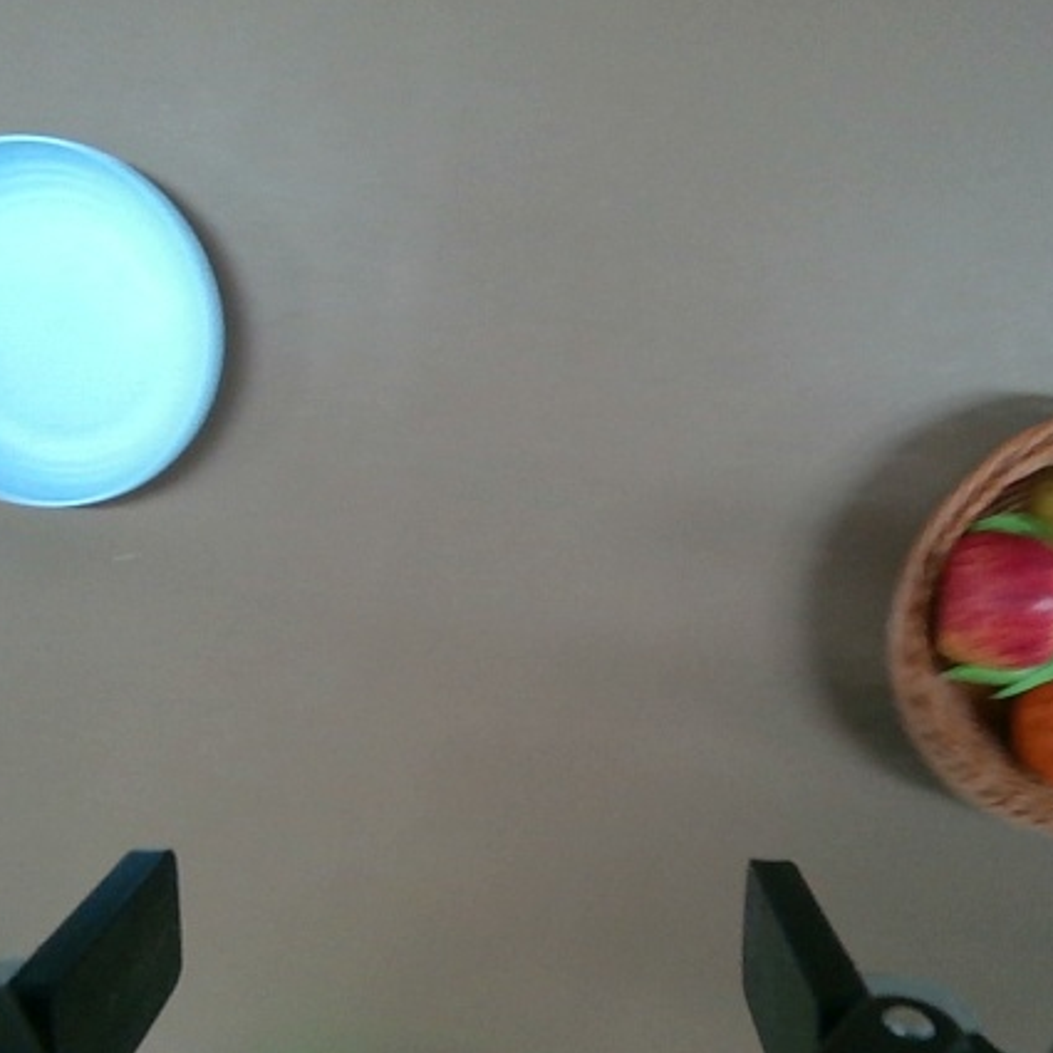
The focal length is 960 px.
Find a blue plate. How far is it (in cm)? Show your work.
Location: (33, 293)
Edge pixels: (35, 137), (35, 504)
Size in pixels = 504 − 137 = 367 px
Real size ≈ 19.8 cm
Distance = focal length × real size ÷ size in pixels = 960 × 19.8 ÷ 367 = 51.8 cm
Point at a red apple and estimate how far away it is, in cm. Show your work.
Location: (1007, 588)
Edge pixels: (1000, 668), (1017, 535)
Size in pixels = √((1017 − 1000)² + (668 − 535)²) = 134 px
Real size ≈ 6.8 cm
Distance = focal length × real size ÷ size in pixels = 960 × 6.8 ÷ 134 = 48.7 cm
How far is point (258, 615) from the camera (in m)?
0.58
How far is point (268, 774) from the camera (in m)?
0.60
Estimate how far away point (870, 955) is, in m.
0.62
